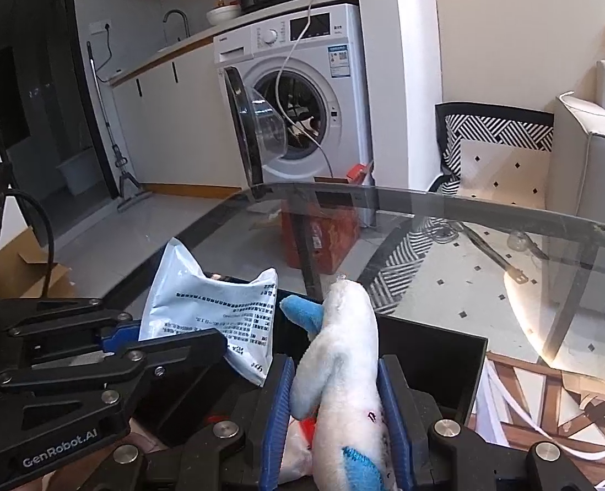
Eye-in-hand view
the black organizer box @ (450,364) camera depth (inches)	6
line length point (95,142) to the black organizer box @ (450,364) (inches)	97
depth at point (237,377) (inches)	10
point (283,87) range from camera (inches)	45
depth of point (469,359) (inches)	6
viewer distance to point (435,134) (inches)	51
